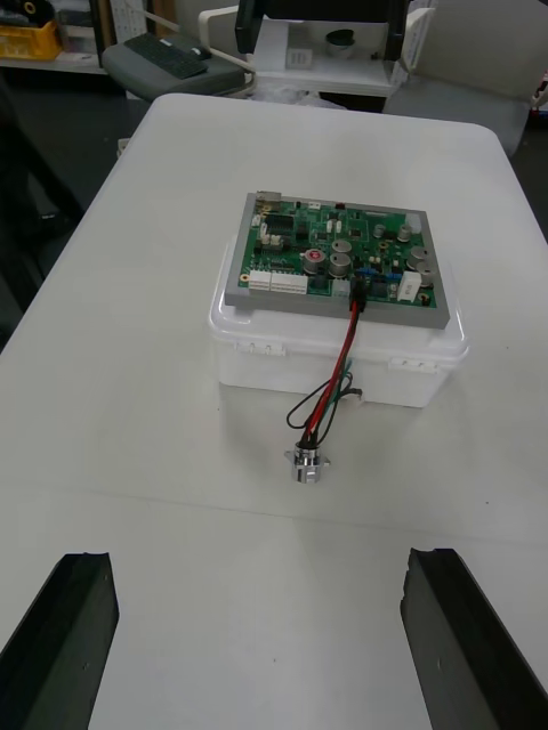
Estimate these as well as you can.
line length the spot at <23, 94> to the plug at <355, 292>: 283.5 centimeters
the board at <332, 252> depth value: 40.1 centimeters
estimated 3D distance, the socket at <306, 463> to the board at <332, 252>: 18.7 centimeters
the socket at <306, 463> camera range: 38.0 centimeters
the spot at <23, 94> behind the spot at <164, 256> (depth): 177.0 centimeters
